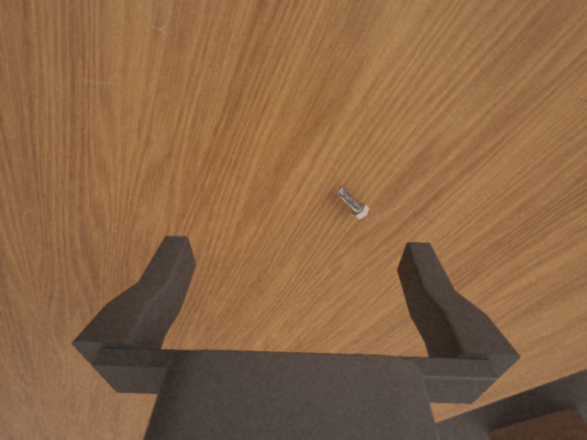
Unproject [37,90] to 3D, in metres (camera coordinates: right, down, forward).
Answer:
(-0.107, -0.054, 0.131)

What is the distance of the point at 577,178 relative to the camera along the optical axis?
0.15m

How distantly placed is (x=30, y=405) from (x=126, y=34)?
533 mm

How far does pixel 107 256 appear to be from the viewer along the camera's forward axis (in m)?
0.20

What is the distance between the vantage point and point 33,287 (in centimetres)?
23.1

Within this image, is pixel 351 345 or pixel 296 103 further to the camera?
pixel 351 345

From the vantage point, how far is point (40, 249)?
202 millimetres

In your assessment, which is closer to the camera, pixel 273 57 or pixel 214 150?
pixel 273 57

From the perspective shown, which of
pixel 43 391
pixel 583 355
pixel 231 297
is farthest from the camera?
pixel 43 391

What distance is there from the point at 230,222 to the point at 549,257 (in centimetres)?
19.1

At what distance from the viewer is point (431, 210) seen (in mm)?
168

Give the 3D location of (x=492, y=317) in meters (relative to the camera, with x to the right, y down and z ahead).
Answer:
(0.149, 0.073, 0.236)

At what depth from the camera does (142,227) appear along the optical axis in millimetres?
185

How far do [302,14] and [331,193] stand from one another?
3.17 inches

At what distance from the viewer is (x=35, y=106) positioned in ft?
0.45

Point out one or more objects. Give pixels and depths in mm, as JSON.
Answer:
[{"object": "bolt", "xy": [352, 202], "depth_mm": 159}]

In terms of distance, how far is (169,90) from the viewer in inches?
5.09

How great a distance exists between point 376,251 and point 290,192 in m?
0.07
